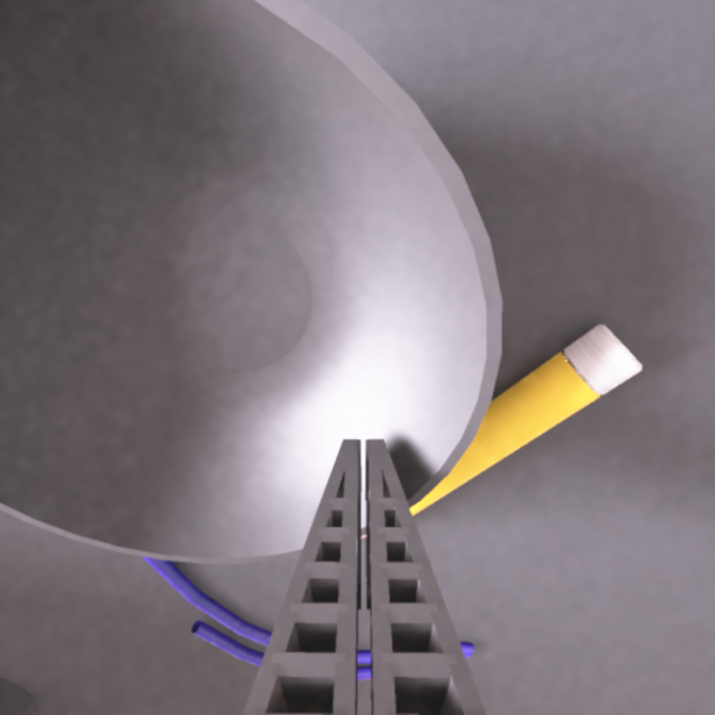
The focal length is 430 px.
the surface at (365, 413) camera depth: 13.1 cm
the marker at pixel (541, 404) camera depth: 13.3 cm
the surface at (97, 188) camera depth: 10.7 cm
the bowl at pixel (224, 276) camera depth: 12.1 cm
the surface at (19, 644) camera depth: 26.5 cm
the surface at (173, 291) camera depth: 12.4 cm
